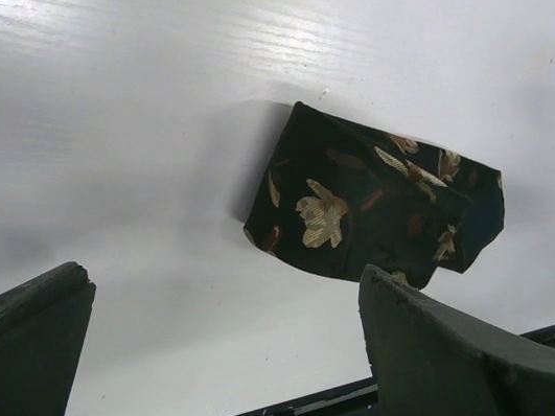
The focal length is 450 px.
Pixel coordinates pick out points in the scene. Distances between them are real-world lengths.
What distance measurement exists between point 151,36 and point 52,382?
13.3 centimetres

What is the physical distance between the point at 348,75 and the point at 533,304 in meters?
0.352

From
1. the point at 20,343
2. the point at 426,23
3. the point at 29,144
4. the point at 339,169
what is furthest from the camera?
the point at 426,23

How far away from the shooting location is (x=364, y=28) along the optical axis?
0.795ft

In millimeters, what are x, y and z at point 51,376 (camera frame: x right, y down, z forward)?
(-59, 44, 112)

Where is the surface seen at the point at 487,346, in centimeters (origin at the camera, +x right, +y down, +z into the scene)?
(3.7, 2.5, 8.2)

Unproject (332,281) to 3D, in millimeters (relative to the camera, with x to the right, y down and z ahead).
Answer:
(34, 46, 286)

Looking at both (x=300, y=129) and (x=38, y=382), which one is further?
(x=300, y=129)

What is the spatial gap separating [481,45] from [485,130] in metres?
0.059

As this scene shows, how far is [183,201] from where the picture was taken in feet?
0.687

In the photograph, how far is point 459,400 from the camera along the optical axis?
0.081 m

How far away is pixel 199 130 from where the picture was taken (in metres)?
0.204

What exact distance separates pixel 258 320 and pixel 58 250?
0.400 ft

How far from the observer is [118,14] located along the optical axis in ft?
0.559

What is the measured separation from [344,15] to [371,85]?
0.042 m

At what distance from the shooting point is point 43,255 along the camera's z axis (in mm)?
179

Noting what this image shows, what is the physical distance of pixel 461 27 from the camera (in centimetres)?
28.6

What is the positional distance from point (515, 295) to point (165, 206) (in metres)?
0.368

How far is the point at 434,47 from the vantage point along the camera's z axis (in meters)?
0.277

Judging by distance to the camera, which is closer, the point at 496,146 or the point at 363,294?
the point at 363,294

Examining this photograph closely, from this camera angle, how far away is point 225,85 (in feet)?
0.673

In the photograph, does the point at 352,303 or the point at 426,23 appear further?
the point at 352,303

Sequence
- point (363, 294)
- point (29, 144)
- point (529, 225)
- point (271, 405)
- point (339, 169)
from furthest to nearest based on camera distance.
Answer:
point (529, 225) → point (271, 405) → point (339, 169) → point (29, 144) → point (363, 294)
